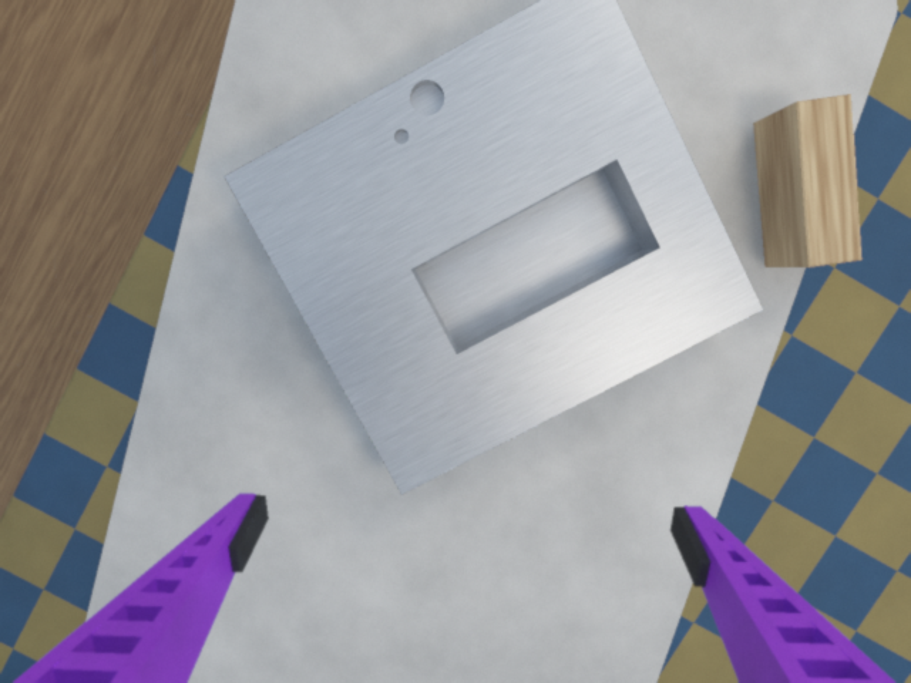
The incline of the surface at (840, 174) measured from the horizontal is 0°.
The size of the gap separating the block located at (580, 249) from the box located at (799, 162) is 3 cm.
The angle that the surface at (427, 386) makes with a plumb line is 90°.
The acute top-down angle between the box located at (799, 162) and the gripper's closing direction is 81°.
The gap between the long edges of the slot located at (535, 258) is 5 cm.
